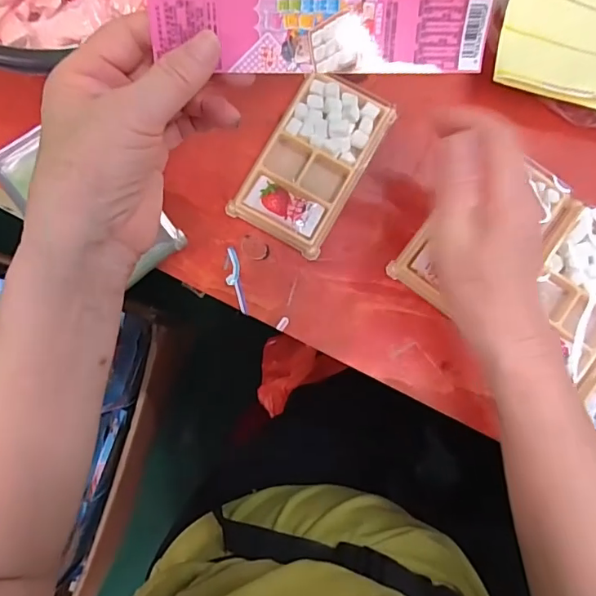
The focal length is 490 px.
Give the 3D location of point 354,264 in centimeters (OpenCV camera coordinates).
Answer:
(4.4, -2.6, 38.5)

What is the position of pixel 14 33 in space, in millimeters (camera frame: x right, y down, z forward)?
(-194, -181, 321)

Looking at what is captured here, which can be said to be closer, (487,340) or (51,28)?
(487,340)

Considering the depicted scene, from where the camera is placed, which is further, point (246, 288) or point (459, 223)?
point (246, 288)

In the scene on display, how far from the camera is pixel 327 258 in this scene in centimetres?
38.5

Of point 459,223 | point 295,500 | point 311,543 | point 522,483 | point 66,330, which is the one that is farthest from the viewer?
point 295,500

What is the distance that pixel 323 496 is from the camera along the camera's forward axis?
430mm

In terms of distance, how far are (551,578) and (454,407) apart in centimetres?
11.9

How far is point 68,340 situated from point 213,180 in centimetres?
18.8

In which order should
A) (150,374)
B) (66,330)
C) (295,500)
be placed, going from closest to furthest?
(66,330) → (295,500) → (150,374)

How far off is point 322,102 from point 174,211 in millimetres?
146

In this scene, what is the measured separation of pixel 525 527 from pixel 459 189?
216mm

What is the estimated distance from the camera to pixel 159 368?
70.7 cm

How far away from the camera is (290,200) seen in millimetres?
380

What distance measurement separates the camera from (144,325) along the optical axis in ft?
2.366

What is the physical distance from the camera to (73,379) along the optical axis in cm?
25.2

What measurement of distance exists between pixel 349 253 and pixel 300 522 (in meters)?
0.222

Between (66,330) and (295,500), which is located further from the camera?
(295,500)

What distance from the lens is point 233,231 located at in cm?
38.4

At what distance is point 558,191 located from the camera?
384 mm

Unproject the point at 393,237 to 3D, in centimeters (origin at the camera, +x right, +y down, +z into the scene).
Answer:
(7.4, -4.8, 38.8)

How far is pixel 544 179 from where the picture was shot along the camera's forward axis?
15.14 inches

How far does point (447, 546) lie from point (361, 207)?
28.4 cm
